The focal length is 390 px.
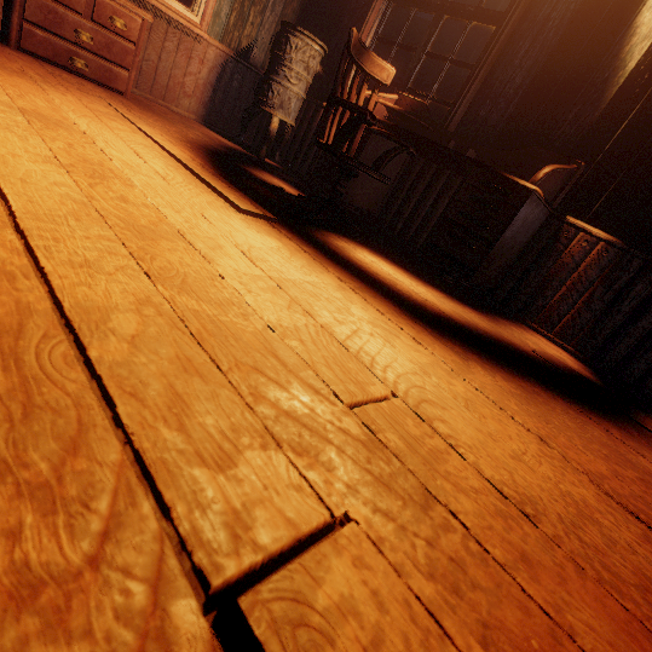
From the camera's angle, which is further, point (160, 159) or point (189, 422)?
point (160, 159)

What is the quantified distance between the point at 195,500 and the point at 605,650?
2.34ft

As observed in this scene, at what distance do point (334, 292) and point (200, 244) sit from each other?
553mm

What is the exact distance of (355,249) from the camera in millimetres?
2551

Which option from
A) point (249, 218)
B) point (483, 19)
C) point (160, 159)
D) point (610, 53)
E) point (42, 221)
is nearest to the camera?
point (42, 221)

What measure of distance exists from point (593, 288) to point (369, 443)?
2.98m

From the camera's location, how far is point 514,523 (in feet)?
2.71

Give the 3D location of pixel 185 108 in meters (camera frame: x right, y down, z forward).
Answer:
(-1.66, -2.56, 4.51)

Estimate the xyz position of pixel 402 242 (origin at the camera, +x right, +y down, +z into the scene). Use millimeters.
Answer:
(765, -847, 3986)

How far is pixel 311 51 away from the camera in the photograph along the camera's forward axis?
413 cm

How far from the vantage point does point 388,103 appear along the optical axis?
145 inches

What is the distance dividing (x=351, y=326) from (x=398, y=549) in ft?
2.75

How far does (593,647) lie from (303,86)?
4.90 meters

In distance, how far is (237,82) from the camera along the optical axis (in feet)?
15.6

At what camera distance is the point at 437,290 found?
271 centimetres

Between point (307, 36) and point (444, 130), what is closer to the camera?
point (444, 130)

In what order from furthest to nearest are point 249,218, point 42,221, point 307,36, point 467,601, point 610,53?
point 307,36
point 610,53
point 249,218
point 42,221
point 467,601

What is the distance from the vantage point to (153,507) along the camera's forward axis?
1.55 feet

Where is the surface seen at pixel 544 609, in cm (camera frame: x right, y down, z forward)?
(36, 47, 66)

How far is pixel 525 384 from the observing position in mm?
1781

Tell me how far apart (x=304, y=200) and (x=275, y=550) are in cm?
283

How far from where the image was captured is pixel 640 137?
289cm

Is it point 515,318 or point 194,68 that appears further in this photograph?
point 194,68
